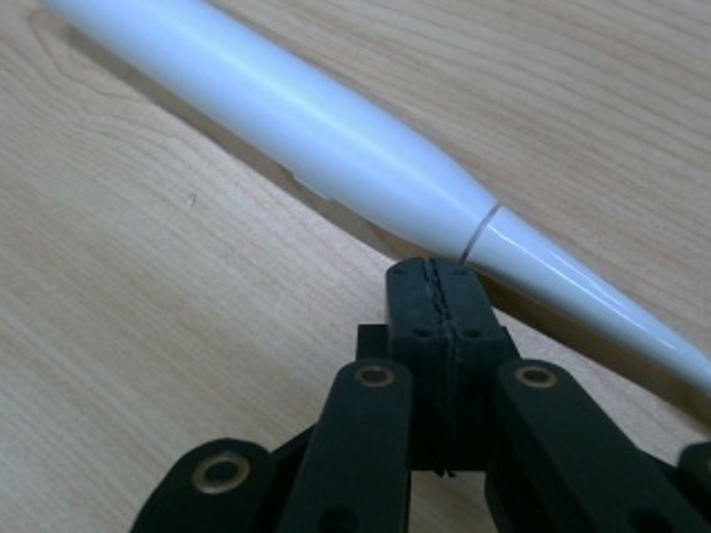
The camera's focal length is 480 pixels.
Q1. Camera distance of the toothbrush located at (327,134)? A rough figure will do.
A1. 12 centimeters.

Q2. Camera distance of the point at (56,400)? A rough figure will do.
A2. 12 centimeters.

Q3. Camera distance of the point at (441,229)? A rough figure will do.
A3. 10 centimeters.

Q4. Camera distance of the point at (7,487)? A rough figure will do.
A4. 12 centimeters.

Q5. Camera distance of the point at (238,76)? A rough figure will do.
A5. 12 centimeters.

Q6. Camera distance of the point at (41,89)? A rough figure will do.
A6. 15 centimeters.

